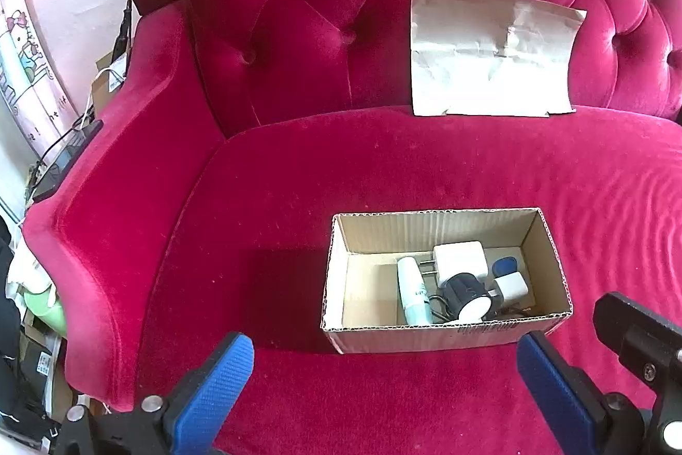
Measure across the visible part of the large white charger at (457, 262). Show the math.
Physical size ≈ 5.2 cm
Opposite edges: (435, 265), (486, 259)
Size in pixels = √((486 - 435)² + (265 - 259)²) = 51 px
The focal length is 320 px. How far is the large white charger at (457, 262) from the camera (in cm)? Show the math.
Depth = focal length × physical size / size in pixels = 320 × 5.2 / 51 = 32.6 cm
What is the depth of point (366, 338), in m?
0.253
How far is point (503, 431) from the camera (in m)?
0.243
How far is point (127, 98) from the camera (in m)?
0.317
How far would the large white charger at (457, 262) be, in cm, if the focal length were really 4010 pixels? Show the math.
Depth = focal length × physical size / size in pixels = 4010 × 5.2 / 51 = 408.9 cm
